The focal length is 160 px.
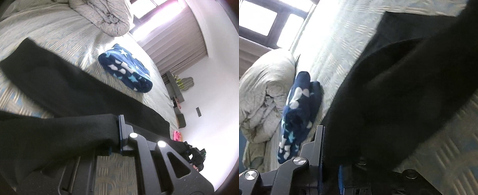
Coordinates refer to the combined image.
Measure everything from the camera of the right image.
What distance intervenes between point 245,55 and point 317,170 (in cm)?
233.2

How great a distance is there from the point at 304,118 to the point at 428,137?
369 millimetres

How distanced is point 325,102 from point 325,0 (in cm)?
96.2

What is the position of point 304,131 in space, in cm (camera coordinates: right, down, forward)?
(-16.8, 10.7, 47.4)

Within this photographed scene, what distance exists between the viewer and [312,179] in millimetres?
69

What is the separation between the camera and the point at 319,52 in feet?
2.21

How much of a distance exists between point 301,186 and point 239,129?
1.96m

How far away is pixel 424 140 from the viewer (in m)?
0.17

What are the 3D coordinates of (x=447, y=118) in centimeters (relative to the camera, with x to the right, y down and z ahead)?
(10.0, 2.3, 15.9)

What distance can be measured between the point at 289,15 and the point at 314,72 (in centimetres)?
182.0

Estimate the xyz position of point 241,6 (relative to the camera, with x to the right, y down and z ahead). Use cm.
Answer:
(-160.9, -130.5, 154.6)

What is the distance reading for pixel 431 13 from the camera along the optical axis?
210 mm

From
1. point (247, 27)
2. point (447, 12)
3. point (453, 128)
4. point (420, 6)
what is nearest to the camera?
point (453, 128)

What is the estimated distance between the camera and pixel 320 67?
588 mm

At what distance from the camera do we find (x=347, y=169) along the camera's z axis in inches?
3.13

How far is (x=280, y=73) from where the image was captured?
0.87 meters

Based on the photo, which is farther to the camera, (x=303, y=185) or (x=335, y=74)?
(x=335, y=74)

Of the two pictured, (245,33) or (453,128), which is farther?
(245,33)

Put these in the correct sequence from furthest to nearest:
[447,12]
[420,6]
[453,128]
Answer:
[420,6] → [447,12] → [453,128]

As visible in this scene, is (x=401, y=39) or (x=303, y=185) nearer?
(x=303, y=185)

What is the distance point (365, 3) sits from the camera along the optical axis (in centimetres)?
43.4

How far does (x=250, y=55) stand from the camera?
1.77 m

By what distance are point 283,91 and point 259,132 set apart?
0.48 metres
